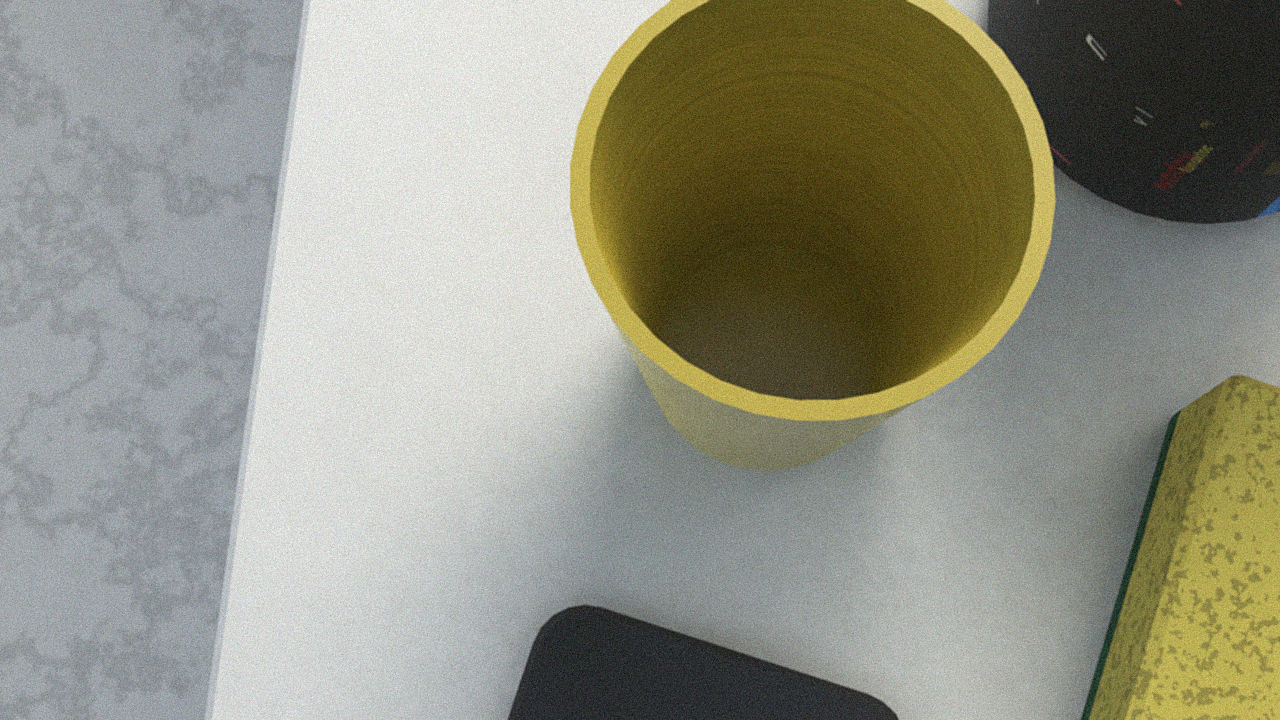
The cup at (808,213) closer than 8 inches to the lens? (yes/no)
No.
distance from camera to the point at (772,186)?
13.0 inches.
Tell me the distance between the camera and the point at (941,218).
11.7 inches.
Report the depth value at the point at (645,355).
9.7 inches.
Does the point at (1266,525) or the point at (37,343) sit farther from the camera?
The point at (37,343).
